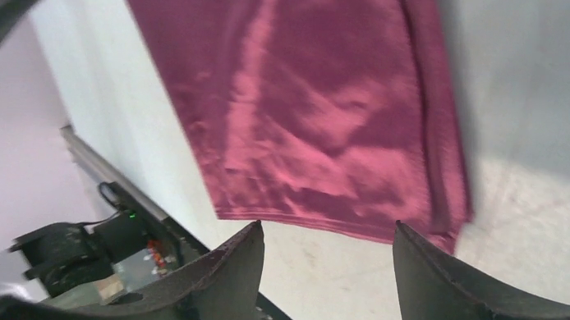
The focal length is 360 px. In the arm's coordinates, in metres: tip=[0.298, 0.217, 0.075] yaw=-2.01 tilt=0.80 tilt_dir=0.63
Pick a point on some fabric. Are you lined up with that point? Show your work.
Fabric: pixel (305, 72)
Spot straight below the gripper: (401, 177)
Error right in the image: about -0.069 m
Error up in the image: about 0.044 m
Image right, in the arm's axes = (cos(yaw), sin(yaw)) = (cos(-2.01), sin(-2.01)) = (-0.425, -0.905)
Image up, in the arm's axes = (-sin(yaw), cos(yaw)) = (0.905, -0.425)
Move = error right * image right + error up * image up = -0.069 * (-0.425, -0.905) + 0.044 * (0.905, -0.425) = (0.069, 0.044) m
New position = tip + move = (0.298, 0.217) + (0.069, 0.044) = (0.367, 0.261) m
Distance to move = sqrt(0.069^2 + 0.044^2) = 0.082 m
Lined up (within 0.02 m)? 0.082 >= 0.02, so no
